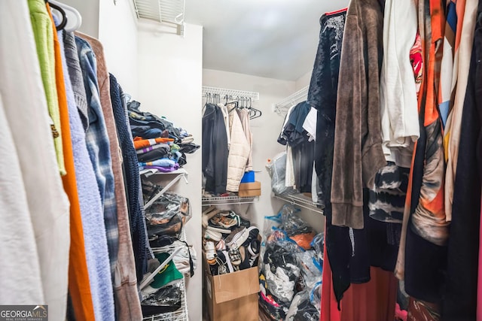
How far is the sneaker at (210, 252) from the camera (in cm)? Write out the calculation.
Opposite edges: (209, 240), (211, 264)
Actual span across the line of sight ≈ 19.1 cm
Span in pixels = √((211 - 209)² + (264 - 240)²) = 24 px
Focal length ≈ 180 px
Depth = focal length · actual span / span in pixels = 180 · 19.1 / 24 = 143.3 cm
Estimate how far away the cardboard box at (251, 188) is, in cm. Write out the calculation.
Opposite edges: (238, 189), (261, 189)
Actual span across the line of sight ≈ 19.9 cm
Span in pixels = 261 - 238 = 23 px
Depth = focal length · actual span / span in pixels = 180 · 19.9 / 23 = 155.7 cm
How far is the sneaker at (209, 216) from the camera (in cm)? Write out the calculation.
Opposite edges: (217, 208), (202, 226)
Actual span across the line of sight ≈ 22.8 cm
Span in pixels = √((217 - 202)² + (226 - 208)²) = 23 px
Depth = focal length · actual span / span in pixels = 180 · 22.8 / 23 = 178.4 cm
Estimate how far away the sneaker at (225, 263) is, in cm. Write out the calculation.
Opposite edges: (224, 250), (224, 274)
Actual span across the line of sight ≈ 19.0 cm
Span in pixels = 274 - 250 = 24 px
Depth = focal length · actual span / span in pixels = 180 · 19.0 / 24 = 142.5 cm
